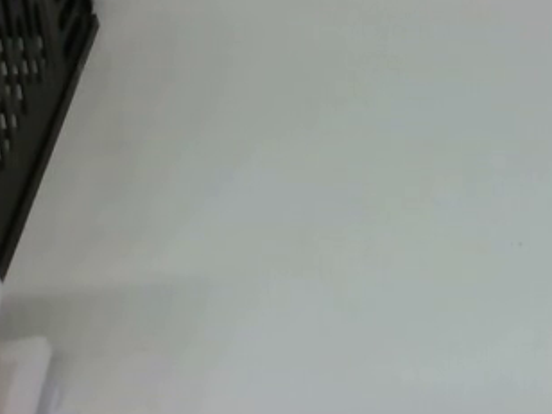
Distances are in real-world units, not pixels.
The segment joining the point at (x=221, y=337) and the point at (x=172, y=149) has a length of 12.8 cm.
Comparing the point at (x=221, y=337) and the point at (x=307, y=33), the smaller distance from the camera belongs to the point at (x=221, y=337).
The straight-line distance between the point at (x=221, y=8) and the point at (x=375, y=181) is 18.4 cm.
